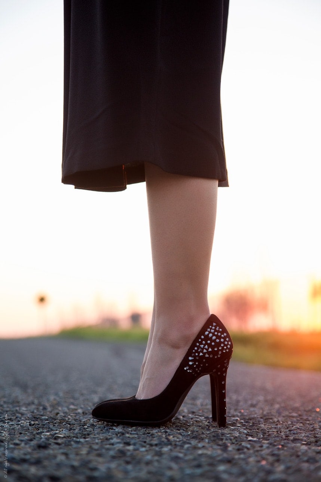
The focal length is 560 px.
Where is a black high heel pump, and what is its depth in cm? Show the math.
Position in the image: (181, 383)
Endpoints: (112, 423), (232, 347)
Size in the image = sqrt((232 - 112)^2 + (423 - 347)^2) = 142 px
Actual size ≈ 22.0 cm
Distance = focal length * actual size / size in the image = 560 * 22.0 / 142 = 86.8 cm
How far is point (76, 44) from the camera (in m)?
0.93
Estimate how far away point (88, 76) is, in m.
0.90
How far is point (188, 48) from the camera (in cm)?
88.5
